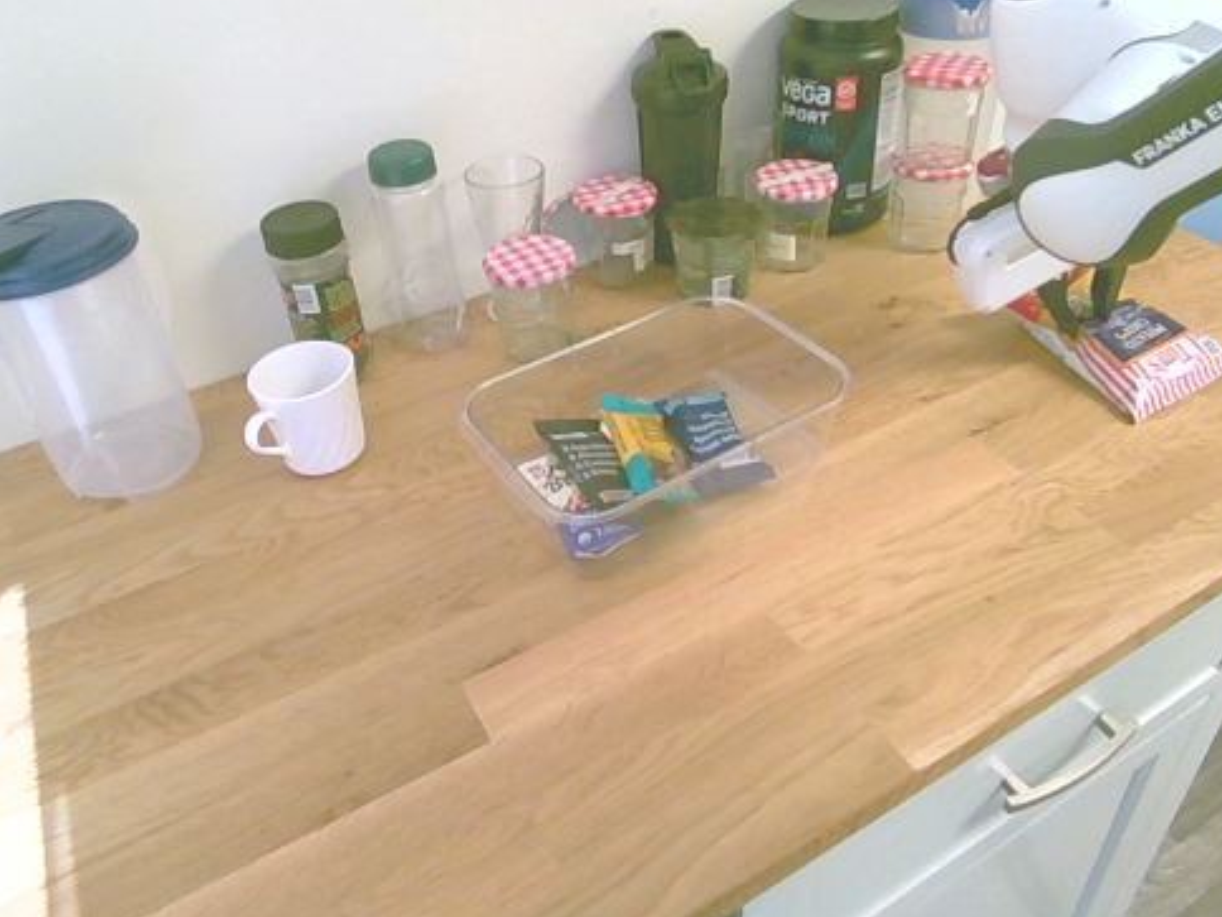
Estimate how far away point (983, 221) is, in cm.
73.1
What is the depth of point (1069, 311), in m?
0.815
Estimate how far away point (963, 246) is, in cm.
74.1
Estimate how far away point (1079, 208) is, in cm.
55.6
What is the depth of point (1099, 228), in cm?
55.6
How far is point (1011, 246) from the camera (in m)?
0.735
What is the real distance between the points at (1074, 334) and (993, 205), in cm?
18.2
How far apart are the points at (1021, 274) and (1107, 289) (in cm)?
10.9
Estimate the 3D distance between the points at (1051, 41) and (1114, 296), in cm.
29.1
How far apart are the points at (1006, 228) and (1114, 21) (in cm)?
17.0
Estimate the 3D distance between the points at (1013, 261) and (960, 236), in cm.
5.0
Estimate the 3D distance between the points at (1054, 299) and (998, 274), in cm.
8.1
